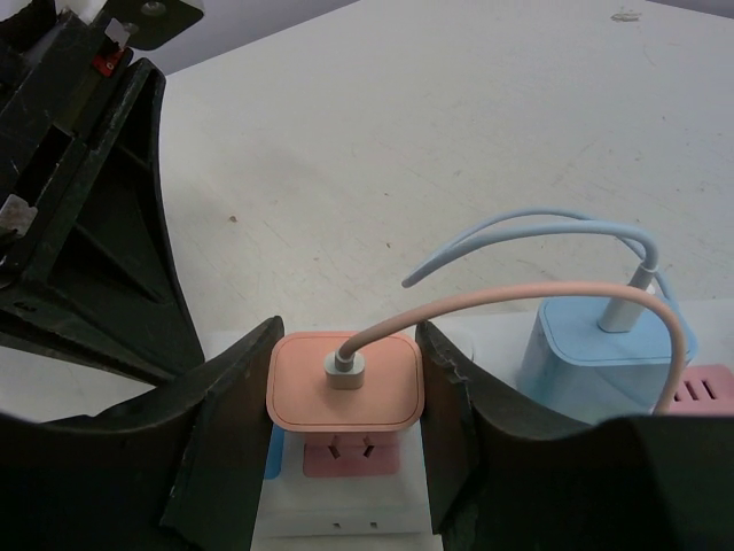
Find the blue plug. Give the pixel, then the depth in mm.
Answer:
(596,344), 142 mm

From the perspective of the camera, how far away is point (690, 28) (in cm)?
40.0

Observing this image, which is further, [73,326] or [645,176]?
[645,176]

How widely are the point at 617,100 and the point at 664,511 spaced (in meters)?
0.380

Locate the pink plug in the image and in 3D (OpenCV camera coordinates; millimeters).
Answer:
[344, 390], at (-6, 28, 115)

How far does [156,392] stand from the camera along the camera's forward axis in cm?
8.8

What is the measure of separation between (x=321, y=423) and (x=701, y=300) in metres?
0.206

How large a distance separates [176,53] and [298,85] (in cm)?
19.4

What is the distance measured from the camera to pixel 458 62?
1.298ft

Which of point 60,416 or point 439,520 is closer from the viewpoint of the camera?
point 439,520

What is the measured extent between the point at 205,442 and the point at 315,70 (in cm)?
39.9

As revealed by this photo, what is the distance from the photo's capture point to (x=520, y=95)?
0.351 meters

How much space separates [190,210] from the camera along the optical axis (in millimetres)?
295

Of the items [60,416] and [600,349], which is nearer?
[600,349]

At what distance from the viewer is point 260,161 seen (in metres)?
0.324

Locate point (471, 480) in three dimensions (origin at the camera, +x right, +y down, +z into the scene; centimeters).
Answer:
(1.6, 3.1, 7.0)

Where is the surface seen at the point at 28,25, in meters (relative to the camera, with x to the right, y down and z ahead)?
(-0.101, -0.076, 0.133)

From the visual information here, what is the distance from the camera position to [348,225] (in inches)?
10.72

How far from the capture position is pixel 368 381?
0.117 m
